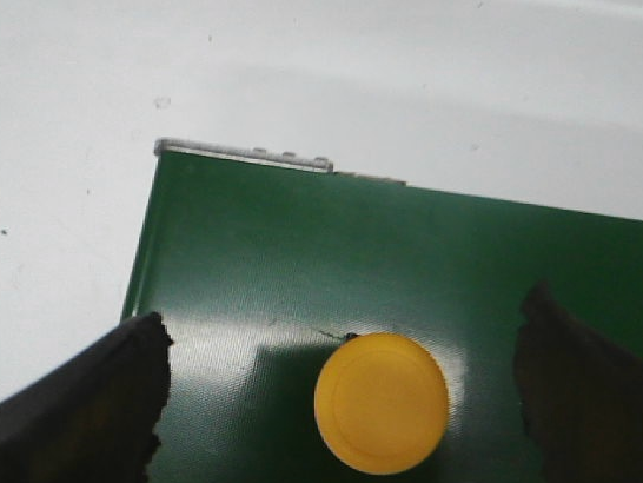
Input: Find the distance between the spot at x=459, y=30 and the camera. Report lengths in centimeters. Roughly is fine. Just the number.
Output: 34
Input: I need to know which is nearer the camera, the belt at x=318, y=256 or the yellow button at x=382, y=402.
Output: yellow button
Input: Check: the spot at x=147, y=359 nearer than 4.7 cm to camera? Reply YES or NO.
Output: NO.
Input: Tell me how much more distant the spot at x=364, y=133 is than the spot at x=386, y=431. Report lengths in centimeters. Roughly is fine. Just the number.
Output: 17
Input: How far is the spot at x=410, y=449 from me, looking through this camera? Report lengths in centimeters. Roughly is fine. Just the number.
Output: 16
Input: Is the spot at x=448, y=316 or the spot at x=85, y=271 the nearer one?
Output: spot at x=448, y=316
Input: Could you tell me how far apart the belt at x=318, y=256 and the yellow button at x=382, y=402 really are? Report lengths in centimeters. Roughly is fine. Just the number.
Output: 9
